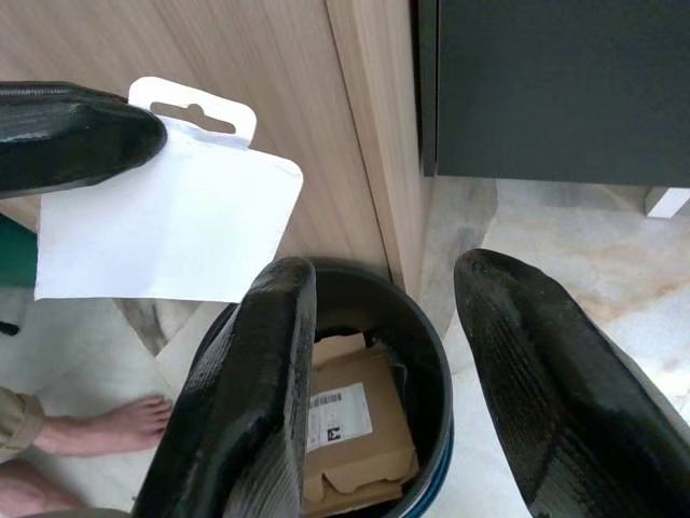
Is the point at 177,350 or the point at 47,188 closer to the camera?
the point at 47,188

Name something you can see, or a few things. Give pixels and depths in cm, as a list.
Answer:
- card (171, 220): 19.9 cm
- bin (432, 346): 47.3 cm

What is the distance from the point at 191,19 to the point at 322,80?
0.09 meters

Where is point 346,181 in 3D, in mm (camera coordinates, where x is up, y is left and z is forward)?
(68, -4, 415)

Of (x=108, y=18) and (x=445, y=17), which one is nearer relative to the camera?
(x=108, y=18)

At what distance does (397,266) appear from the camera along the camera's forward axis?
0.54m

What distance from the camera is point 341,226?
50.8 cm

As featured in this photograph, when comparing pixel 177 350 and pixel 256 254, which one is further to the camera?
pixel 177 350

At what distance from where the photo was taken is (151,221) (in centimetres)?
19.4

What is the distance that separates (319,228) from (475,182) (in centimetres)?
43.9

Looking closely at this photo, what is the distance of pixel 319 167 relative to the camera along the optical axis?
40.2 cm

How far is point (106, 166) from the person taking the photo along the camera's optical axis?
149 millimetres

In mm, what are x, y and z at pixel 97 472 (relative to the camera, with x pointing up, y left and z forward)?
(-391, 439, 788)

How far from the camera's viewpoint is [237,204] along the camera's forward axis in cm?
21.2

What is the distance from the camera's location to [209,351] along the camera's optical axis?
0.210 feet

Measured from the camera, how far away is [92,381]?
34.18 inches

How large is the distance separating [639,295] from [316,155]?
2.049 feet

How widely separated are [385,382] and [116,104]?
48.0 centimetres
